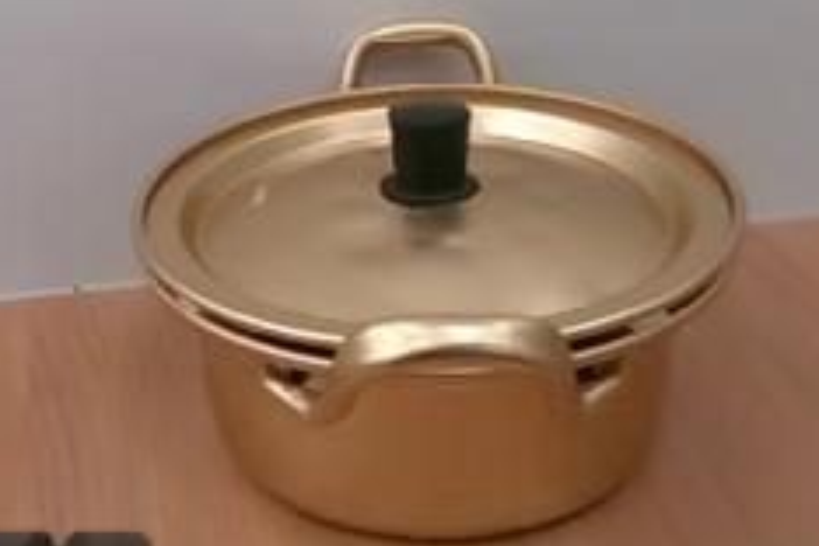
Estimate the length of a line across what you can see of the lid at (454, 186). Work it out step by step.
Actual size ≈ 16.8 cm
Edges: (147, 191), (732, 183)
Size in the image = √((732 − 147)² + (191 − 183)²) = 585 px
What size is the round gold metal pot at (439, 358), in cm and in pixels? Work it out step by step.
Actual size ≈ 15.8 cm
Edges: (171, 165), (661, 405)
Size in the image = √((661 − 171)² + (405 − 165)²) = 546 px
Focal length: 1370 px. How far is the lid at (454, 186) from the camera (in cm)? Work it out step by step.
Distance from the camera = focal length × actual size / size in the image = 1370 × 16.8 / 585 = 39.3 cm
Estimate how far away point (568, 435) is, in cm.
34.4
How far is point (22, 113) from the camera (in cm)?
48.3
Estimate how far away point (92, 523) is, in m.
0.385
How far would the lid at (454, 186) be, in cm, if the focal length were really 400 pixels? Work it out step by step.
Distance from the camera = focal length × actual size / size in the image = 400 × 16.8 / 585 = 11.5 cm
